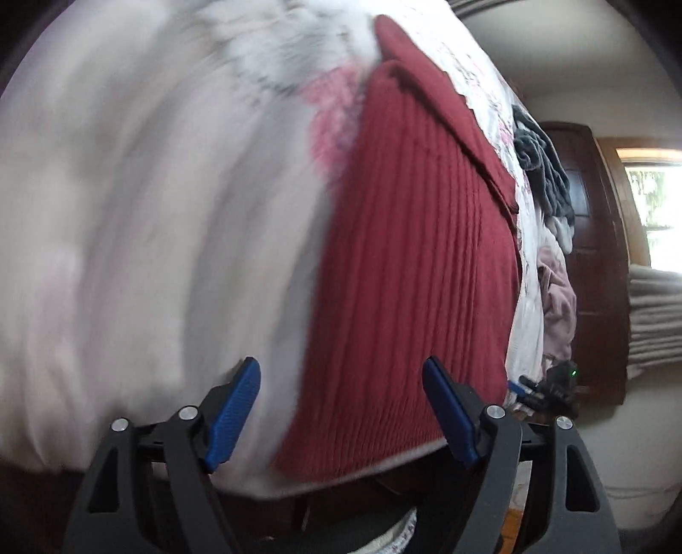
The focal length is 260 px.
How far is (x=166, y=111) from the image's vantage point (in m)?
0.081

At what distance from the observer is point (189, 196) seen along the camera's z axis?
0.096 meters

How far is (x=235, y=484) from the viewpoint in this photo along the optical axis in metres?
0.113

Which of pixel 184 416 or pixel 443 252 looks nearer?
pixel 184 416

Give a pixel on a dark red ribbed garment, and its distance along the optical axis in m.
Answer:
(409, 273), 0.194 m

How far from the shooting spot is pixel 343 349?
150 millimetres

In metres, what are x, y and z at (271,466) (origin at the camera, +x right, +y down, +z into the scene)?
(-0.041, 0.103, 0.125)

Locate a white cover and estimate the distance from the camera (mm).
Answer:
(128, 239), 80 mm

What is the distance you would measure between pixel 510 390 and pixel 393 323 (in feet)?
1.438

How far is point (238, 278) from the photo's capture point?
114 millimetres

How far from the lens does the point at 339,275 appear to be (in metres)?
0.149

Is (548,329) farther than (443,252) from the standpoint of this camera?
Yes

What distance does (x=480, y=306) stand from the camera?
12.22 inches

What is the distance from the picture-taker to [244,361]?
0.367ft

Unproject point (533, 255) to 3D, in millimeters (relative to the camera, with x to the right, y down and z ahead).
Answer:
(613, -112, 666)

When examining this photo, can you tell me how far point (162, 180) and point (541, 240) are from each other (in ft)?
3.745

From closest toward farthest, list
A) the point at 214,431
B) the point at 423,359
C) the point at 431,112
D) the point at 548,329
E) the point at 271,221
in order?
the point at 214,431
the point at 271,221
the point at 423,359
the point at 431,112
the point at 548,329

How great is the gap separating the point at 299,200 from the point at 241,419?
0.110m

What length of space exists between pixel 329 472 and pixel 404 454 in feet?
0.292
